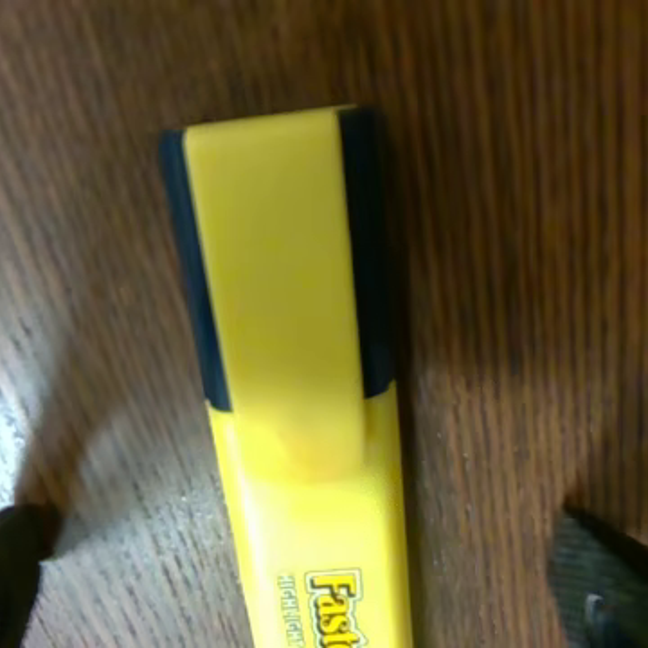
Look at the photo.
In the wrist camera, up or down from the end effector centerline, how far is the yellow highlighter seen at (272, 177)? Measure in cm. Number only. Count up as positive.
5.9
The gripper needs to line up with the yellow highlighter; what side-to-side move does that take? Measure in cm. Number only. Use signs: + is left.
0.2
